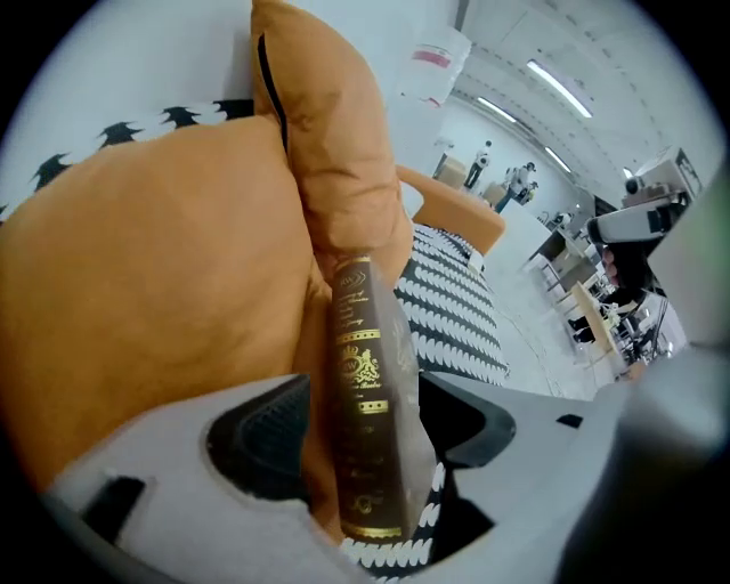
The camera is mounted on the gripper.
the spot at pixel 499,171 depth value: 3344 millimetres
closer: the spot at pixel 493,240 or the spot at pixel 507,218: the spot at pixel 493,240
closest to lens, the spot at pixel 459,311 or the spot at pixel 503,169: the spot at pixel 459,311
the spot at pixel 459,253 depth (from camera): 559 millimetres
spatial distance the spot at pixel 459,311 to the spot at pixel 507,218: 3955 millimetres
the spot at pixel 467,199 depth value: 546 millimetres
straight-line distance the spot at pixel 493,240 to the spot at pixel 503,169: 5084 millimetres
